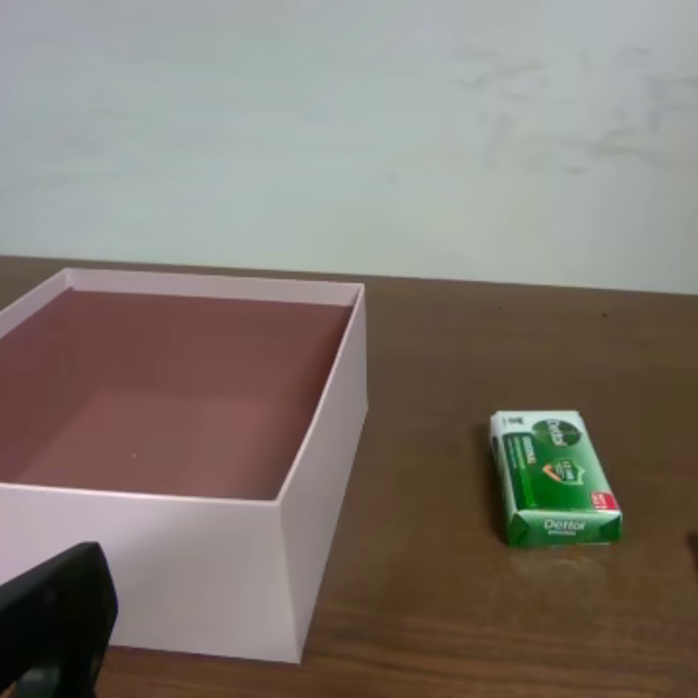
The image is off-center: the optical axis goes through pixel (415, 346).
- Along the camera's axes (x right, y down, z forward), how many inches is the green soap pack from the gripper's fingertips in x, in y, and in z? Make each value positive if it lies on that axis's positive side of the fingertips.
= [2.9, 1.7, 8.7]
